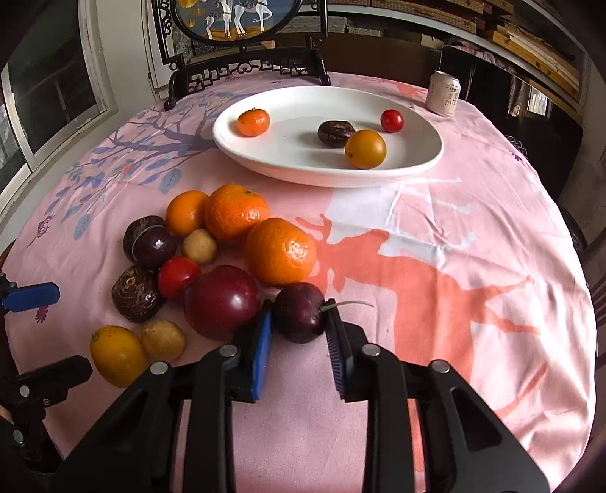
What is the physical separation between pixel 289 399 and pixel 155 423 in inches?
2.91

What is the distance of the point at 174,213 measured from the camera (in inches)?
5.78

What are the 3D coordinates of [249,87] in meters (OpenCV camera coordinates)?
(-0.114, -0.363, 0.430)

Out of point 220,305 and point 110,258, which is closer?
point 220,305

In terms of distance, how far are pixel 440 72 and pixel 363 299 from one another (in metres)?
0.489

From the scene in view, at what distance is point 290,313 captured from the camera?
106 mm

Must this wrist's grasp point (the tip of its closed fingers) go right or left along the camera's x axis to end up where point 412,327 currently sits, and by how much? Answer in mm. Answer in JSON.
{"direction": "right", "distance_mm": 64}

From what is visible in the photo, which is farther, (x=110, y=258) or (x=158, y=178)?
(x=158, y=178)

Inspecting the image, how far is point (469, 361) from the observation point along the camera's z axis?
99 mm

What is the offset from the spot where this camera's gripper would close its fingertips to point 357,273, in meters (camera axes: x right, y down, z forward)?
(0.035, -0.020, 0.014)

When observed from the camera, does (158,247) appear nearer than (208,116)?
Yes

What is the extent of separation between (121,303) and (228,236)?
83 mm

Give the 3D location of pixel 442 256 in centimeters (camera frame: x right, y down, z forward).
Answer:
(10.4, 0.7, 14.7)

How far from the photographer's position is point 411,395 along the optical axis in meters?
0.063

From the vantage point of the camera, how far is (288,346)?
11.7cm

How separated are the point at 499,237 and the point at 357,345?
17.8 centimetres

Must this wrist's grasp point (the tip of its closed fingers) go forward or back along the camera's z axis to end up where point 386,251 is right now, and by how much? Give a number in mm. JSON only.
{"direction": "forward", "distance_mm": 24}

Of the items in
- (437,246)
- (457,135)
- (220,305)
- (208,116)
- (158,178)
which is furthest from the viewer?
(208,116)

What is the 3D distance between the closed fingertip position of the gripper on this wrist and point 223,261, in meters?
0.063

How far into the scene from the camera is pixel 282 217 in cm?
17.6

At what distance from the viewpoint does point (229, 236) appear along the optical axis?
138 millimetres

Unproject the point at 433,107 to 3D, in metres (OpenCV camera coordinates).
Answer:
(0.264, -0.276, 0.345)

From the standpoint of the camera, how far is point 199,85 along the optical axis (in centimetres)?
44.8

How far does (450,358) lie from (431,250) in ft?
0.257

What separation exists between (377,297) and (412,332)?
1.19 inches

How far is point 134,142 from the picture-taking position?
312 millimetres

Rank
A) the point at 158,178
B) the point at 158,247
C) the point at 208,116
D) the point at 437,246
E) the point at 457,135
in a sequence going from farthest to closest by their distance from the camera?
the point at 208,116
the point at 457,135
the point at 158,178
the point at 437,246
the point at 158,247
